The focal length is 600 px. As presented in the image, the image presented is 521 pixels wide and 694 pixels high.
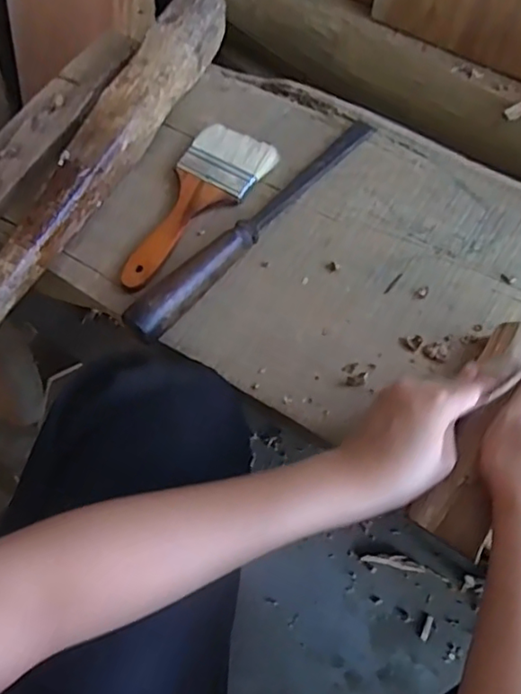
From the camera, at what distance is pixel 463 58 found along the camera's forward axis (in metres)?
0.747

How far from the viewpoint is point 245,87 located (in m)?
0.619

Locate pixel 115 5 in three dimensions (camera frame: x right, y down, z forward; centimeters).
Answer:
(-18.9, -43.7, 83.2)

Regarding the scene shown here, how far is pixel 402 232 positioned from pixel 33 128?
35.4 centimetres

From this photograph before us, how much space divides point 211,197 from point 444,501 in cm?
33.0

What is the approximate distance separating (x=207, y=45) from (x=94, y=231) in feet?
0.680

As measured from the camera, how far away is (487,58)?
73.8cm

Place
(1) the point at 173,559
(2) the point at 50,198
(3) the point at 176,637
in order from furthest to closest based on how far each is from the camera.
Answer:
(2) the point at 50,198 > (3) the point at 176,637 > (1) the point at 173,559

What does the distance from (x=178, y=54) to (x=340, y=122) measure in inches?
6.31

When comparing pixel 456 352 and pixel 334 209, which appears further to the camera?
pixel 334 209

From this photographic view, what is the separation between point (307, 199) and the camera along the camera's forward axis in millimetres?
559

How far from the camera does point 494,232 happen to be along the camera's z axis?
538mm

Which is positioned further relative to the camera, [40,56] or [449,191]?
[40,56]

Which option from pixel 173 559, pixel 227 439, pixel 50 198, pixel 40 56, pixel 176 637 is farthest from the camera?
pixel 40 56

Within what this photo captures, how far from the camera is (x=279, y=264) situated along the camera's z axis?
538 mm

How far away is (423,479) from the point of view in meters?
0.390

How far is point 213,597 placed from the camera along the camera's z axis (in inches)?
17.38

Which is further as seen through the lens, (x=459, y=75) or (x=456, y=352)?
(x=459, y=75)

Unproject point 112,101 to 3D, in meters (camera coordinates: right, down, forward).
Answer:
(-0.131, -0.215, 0.558)

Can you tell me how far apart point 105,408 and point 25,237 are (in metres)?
0.173

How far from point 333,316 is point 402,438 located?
159 mm

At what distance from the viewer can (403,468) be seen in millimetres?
386

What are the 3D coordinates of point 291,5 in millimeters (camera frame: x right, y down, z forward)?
(39, -432, 824)
